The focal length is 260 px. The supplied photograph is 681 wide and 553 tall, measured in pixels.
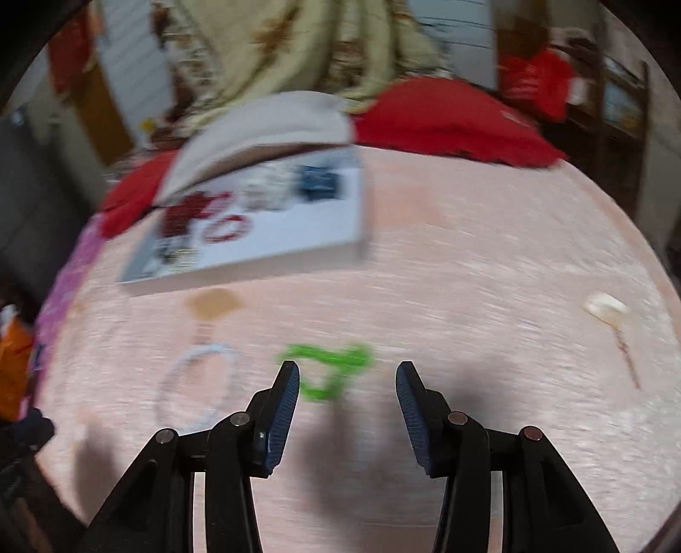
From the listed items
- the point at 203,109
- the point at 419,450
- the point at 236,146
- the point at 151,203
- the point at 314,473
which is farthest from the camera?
the point at 203,109

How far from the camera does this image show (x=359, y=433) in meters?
0.150

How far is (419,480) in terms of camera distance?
0.407 feet

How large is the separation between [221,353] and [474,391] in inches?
7.72

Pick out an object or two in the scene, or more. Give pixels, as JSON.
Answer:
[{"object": "white bracelet", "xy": [198, 387]}]

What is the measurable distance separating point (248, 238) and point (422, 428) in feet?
0.914

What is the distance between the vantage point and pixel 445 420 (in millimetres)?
75

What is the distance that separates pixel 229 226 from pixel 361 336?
0.239 m

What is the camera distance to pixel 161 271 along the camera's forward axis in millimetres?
295

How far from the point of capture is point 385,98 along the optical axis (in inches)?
15.55

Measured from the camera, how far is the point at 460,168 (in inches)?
12.14

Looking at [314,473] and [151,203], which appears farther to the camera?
[151,203]

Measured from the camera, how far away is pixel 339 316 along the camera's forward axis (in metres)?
0.204

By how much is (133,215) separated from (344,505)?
2.078 feet

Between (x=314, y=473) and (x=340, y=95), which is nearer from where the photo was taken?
(x=314, y=473)

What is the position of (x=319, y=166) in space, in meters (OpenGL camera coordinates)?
(-0.031, 0.178, -0.313)

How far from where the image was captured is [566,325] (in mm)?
155

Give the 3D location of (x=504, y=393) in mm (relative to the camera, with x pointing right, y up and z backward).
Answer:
(106, -60, -142)
